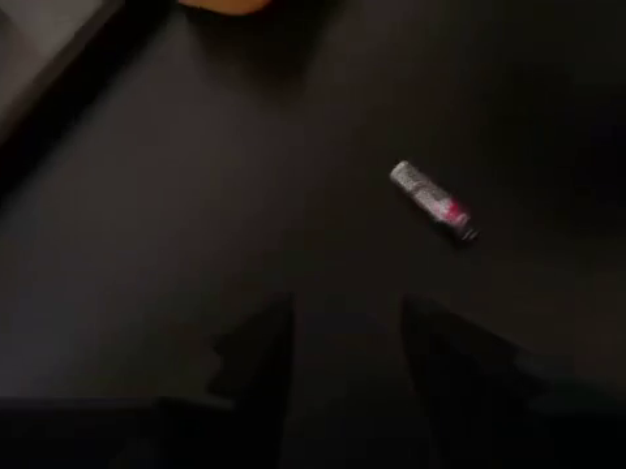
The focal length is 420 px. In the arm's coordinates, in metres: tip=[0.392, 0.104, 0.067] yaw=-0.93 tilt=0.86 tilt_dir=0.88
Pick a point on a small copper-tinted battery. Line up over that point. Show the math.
Small copper-tinted battery: at (429, 196)
Where the gripper would land: (376, 361)
Gap right in the image ≈ 0.028 m
Gap up in the image ≈ 0.065 m
Image right, in the arm's axes = (cos(yaw), sin(yaw)) = (cos(-0.93), sin(-0.93)) = (0.598, -0.802)
Image up, in the arm's axes = (-sin(yaw), cos(yaw)) = (0.802, 0.598)
Move = gap right × image right + gap up × image up = 0.028 × (0.598, -0.802) + 0.065 × (0.802, 0.598) = (0.069, 0.016) m
Goal = tip + move = (0.392, 0.104) + (0.069, 0.016) = (0.461, 0.120) m
Length of the move = √(0.069² + 0.016²) = 0.071 m
Lined up before moving (within 0.02 m)? 0.071 ≥ 0.02, so no
